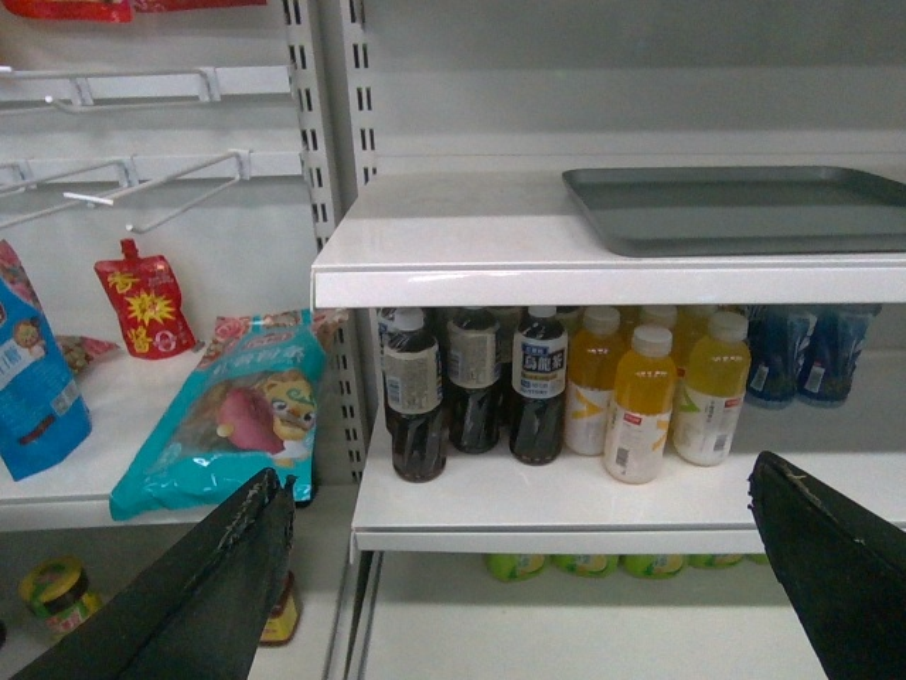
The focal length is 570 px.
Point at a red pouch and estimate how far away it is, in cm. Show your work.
Position in the image: (139, 284)
Edges: (122, 241), (168, 355)
Apparent size = √((168 - 122)² + (355 - 241)²) = 123 px
Physical size ≈ 17.2 cm
Depth = focal length · physical size / apparent size = 570 · 17.2 / 123 = 79.7 cm
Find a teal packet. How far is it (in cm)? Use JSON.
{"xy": [241, 417], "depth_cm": 63.2}
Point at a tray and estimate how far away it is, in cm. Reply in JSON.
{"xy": [630, 197], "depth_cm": 62.4}
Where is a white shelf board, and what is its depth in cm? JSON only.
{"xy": [429, 240], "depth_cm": 53.3}
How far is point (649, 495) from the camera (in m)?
0.65
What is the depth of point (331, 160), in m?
0.79
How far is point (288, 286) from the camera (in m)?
0.86
